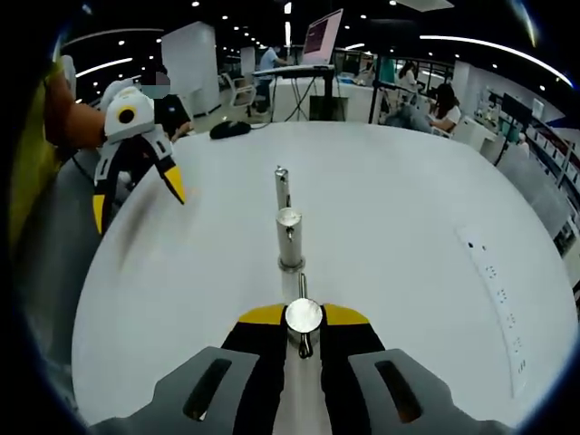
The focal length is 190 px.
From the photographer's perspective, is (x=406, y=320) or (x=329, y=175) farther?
(x=329, y=175)

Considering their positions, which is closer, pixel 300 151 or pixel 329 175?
pixel 329 175

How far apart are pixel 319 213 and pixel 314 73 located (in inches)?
23.41

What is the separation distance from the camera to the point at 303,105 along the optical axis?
166.7 cm

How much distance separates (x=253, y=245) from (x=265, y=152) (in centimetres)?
22.8

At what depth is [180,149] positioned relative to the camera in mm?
416

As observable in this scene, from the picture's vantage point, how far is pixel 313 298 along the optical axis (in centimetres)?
16.2

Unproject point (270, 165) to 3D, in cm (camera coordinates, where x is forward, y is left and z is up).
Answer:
(32.6, 4.9, 9.9)

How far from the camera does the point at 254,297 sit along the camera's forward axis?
6.33 inches

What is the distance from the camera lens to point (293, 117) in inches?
69.39

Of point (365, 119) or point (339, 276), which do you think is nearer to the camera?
point (339, 276)

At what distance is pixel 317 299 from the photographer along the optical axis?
16.1cm

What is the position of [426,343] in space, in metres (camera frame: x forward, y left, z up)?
(0.120, -0.116, -0.111)

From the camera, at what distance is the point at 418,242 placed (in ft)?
0.670

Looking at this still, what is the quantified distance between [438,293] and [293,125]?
0.505 m

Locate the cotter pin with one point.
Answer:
(304, 343)

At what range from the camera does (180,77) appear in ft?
7.419

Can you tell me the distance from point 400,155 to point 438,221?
210 millimetres
